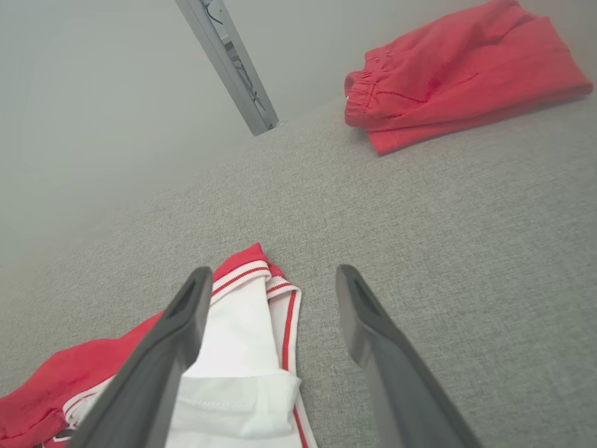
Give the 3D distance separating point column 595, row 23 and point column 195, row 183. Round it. Straight line: 41 centimetres.
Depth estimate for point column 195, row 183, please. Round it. Roughly 37 centimetres from the viewpoint.
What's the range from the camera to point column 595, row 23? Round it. That's 28 centimetres.
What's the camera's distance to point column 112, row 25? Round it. 53 centimetres or so.
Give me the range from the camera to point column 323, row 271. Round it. Depth: 20 centimetres.
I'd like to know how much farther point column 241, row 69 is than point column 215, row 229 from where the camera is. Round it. That's about 34 centimetres.
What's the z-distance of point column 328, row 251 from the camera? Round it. About 21 centimetres from the camera.
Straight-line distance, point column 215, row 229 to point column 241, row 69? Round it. Close to 46 centimetres.
